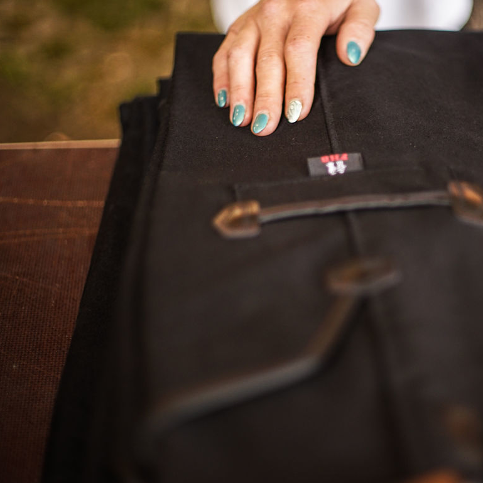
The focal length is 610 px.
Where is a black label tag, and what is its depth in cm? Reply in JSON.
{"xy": [335, 164], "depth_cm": 38.4}
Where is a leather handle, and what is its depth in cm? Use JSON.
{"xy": [451, 198], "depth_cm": 34.9}
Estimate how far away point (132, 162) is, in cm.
52.2
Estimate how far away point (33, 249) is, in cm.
49.0
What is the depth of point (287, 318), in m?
0.301
